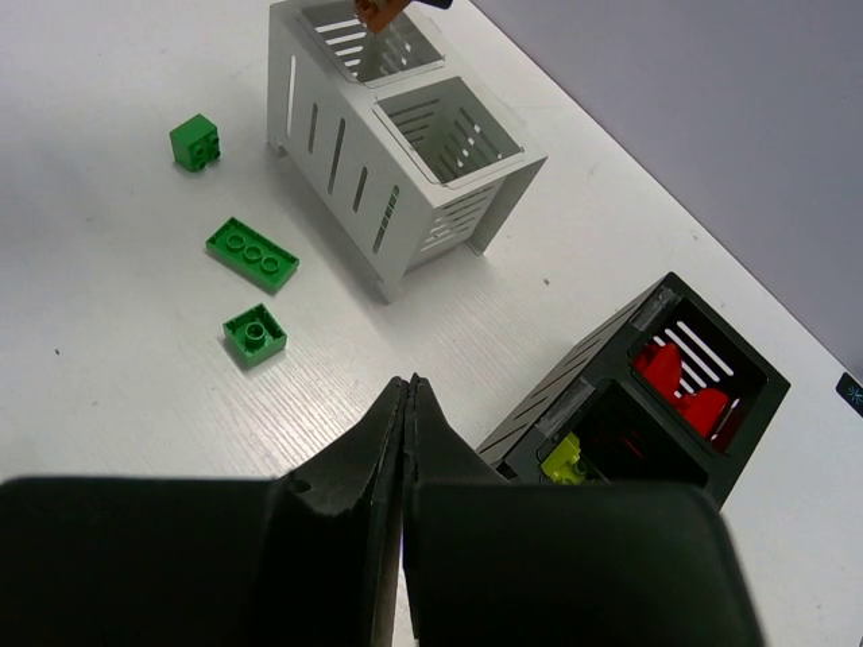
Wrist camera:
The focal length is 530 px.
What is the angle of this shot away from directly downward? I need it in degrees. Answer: ~30°
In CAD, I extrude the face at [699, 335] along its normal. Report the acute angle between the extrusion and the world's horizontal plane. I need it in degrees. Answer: ~2°
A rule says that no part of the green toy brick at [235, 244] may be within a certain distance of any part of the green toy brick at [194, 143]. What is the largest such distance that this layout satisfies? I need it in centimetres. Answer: ~5.7 centimetres
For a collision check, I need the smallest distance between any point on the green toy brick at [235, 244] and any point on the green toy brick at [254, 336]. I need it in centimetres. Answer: ~1.9 centimetres
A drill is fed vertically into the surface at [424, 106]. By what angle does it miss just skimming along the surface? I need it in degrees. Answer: ~0°
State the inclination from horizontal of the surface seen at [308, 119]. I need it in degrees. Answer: ~88°
